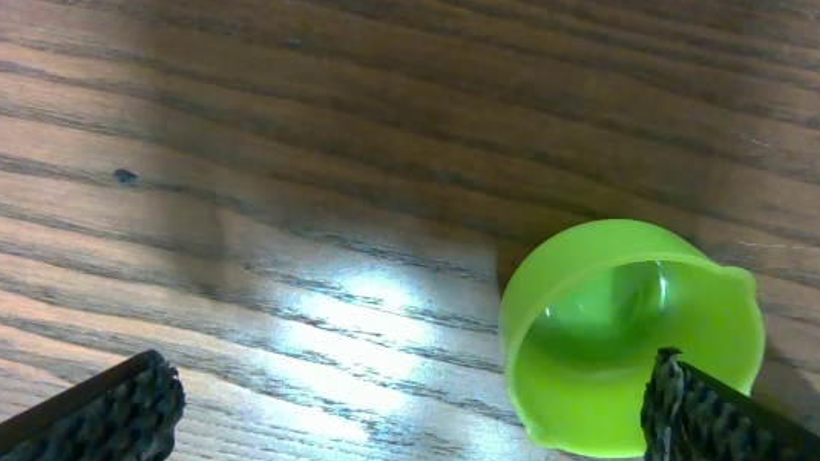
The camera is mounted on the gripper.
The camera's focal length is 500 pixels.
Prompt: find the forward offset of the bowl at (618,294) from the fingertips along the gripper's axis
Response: Approximately 20 mm.

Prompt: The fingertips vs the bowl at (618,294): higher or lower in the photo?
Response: In the photo, the fingertips appear lower than the bowl at (618,294).

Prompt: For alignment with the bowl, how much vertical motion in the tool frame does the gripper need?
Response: Nudge it 8 mm up.

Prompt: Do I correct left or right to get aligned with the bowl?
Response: Right, judging by the image.

